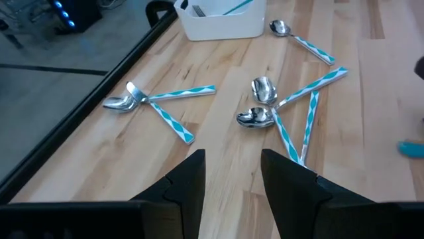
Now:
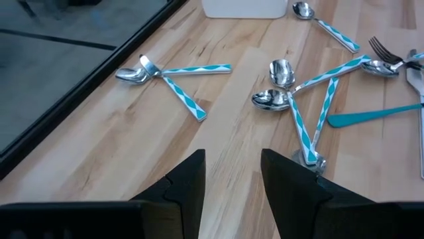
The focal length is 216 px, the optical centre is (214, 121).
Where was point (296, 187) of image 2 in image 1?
on the gripper
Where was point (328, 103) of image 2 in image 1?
[311, 117]
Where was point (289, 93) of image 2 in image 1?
[272, 109]
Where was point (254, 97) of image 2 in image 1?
[238, 117]
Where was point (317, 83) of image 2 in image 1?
[298, 97]
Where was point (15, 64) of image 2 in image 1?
[4, 97]
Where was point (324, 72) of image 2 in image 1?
[304, 86]
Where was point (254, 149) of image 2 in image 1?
[243, 168]
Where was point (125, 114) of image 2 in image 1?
[115, 143]
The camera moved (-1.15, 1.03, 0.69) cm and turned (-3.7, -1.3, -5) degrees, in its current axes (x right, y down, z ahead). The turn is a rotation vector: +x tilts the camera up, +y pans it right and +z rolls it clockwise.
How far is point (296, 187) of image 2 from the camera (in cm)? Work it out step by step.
In image 1: it moves with the camera, so can't triangulate
Depth by eye ~ 7.0 cm
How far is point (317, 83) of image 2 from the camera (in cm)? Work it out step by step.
In image 1: (298, 97)
Lens distortion: small
Corrected for the turn = (298, 97) rotated by (3.7, 1.3, 5) degrees = (307, 90)
Parallax in x = 307 - 317 = -10 px
Pixels from centre = 307 - 214 = 93 px
Depth = (focal length * move right - pixels from centre * move ahead) / parallax = (216 * (-1.15) - 93 * 0.69) / (-10) = (-248.4 - 64.17) / (-10) = -312.57 / (-10) = 31.3 cm
